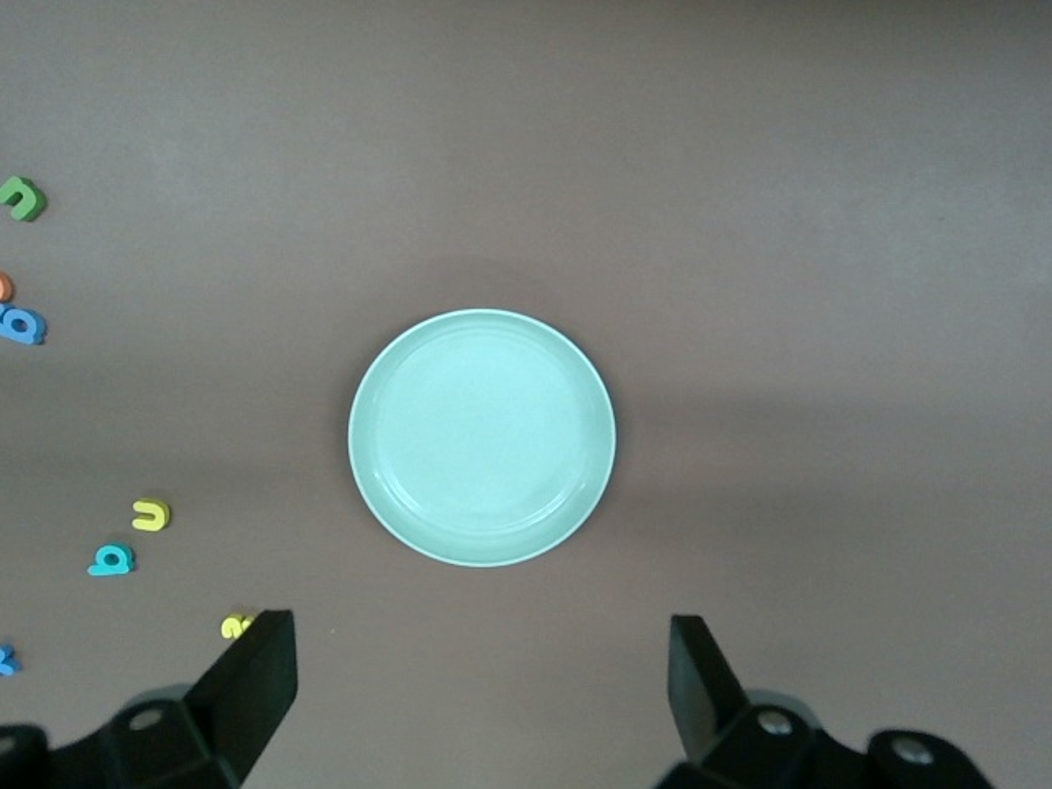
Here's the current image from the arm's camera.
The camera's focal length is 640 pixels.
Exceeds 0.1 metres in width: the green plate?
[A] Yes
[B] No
A
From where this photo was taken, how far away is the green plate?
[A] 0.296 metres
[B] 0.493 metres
B
